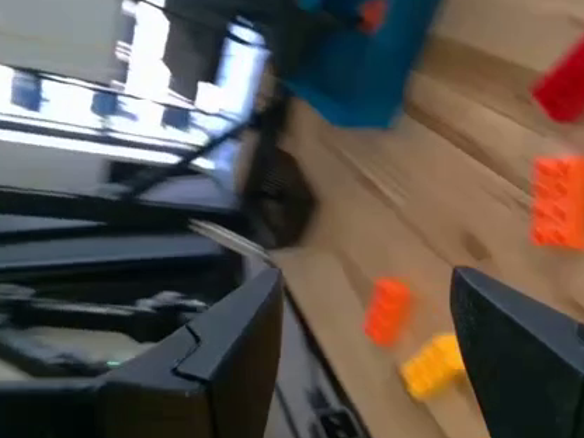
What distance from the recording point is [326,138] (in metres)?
0.634

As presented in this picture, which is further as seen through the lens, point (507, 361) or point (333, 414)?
point (333, 414)

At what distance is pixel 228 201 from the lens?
0.838 metres

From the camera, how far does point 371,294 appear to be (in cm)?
51.5

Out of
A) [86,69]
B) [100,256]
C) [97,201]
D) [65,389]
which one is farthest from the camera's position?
[86,69]

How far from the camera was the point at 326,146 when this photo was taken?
2.074 ft

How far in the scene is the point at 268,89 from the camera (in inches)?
30.18

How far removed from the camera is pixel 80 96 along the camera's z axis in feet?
10.945

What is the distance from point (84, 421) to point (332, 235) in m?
0.566

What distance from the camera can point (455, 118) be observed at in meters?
0.420

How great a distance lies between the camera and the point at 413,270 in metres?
0.456

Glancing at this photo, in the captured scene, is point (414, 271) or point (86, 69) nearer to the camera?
point (414, 271)

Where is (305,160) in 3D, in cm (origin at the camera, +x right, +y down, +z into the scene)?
(2.2, -8.8, 68.5)

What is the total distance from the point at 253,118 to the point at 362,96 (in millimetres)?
303

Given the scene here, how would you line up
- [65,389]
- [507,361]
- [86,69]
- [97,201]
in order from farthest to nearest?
[86,69] > [97,201] > [507,361] > [65,389]

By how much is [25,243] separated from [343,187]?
2724 mm

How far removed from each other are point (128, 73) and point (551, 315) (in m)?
3.621

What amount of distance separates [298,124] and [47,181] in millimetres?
3268

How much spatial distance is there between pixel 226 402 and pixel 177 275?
2.948 metres

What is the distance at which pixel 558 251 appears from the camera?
0.320m

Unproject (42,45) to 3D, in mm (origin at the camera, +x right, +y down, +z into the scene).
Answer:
(-1619, -1136, 3073)

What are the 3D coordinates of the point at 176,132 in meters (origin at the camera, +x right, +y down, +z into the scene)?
(-0.905, -0.687, 3.679)
